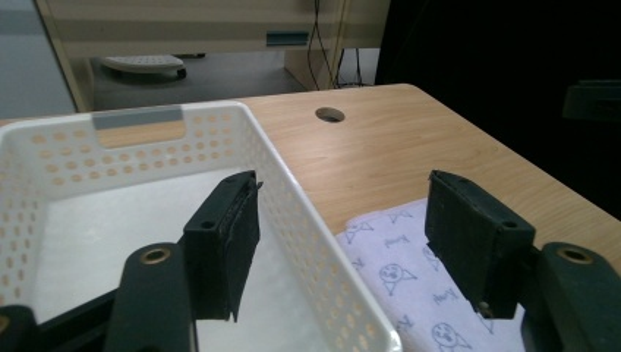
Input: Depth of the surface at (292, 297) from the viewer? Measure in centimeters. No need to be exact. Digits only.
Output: 27
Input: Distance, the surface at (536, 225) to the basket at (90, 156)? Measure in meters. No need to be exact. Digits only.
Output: 0.50
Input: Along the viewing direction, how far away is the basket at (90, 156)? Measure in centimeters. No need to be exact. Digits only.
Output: 30
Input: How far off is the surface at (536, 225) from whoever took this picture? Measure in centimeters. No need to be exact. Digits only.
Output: 38
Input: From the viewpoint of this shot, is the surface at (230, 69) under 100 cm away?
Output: no
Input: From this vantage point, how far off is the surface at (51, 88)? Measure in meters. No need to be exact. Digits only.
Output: 1.15
